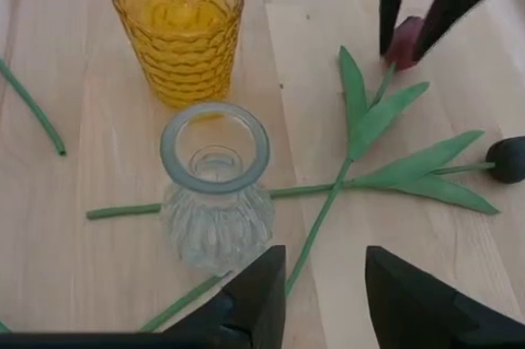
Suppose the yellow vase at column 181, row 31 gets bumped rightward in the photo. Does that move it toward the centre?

Yes.

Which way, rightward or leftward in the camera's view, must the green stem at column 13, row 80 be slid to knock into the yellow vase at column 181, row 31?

Rightward.

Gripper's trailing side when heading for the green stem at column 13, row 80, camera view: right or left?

Right.

